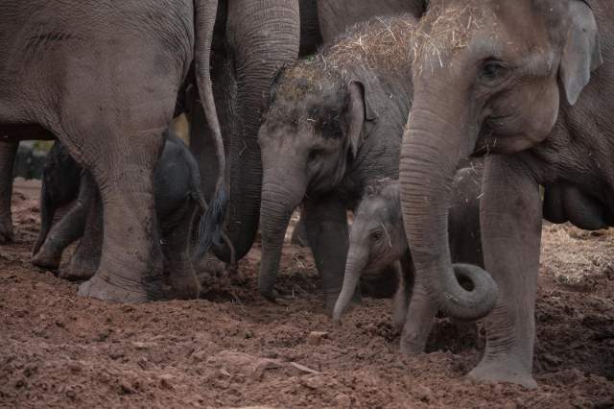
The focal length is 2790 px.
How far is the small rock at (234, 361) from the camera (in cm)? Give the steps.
Edge pixels: (206, 358), (253, 366)
Actual span ≈ 19.5 cm
Apparent span = √((253 − 206)² + (366 − 358)²) = 48 px
Distance from the camera = focal length × actual span ÷ apparent span = 2790 × 19.5 ÷ 48 = 1133.4 cm
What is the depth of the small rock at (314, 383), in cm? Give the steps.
Edge pixels: (299, 382), (326, 382)
Actual span ≈ 10.4 cm
Apparent span = 326 − 299 = 27 px
Distance from the camera = focal length × actual span ÷ apparent span = 2790 × 10.4 ÷ 27 = 1074.7 cm
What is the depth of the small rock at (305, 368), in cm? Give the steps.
Edge pixels: (289, 363), (317, 374)
Actual span ≈ 12.7 cm
Apparent span = √((317 − 289)² + (374 − 363)²) = 30 px
Distance from the camera = focal length × actual span ÷ apparent span = 2790 × 12.7 ÷ 30 = 1181.1 cm
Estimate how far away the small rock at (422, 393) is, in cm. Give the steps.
Edge pixels: (413, 392), (432, 392)
Actual span ≈ 7.4 cm
Apparent span = 432 − 413 = 19 px
Distance from the camera = focal length × actual span ÷ apparent span = 2790 × 7.4 ÷ 19 = 1086.6 cm
